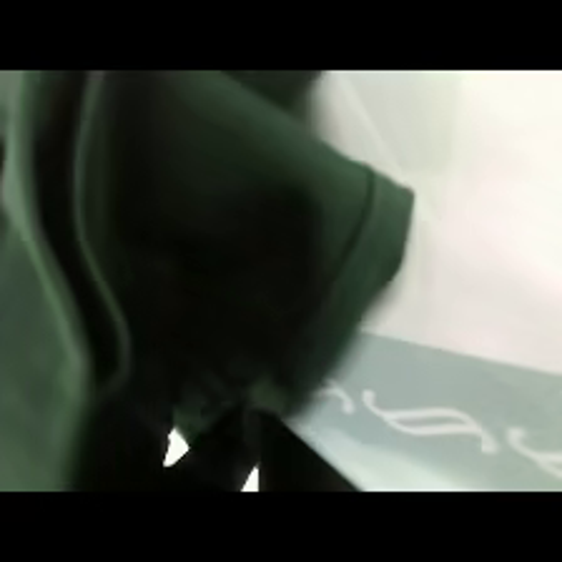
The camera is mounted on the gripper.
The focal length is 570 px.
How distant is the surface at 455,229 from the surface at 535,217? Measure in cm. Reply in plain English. 1.4 centimeters
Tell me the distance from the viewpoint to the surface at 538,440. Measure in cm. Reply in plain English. Around 11.7 centimeters.
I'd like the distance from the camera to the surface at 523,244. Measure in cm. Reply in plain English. It's about 10.6 centimeters away.
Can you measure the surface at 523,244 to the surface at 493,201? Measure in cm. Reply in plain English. They're about 1.0 centimeters apart.
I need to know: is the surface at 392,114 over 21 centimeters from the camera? no
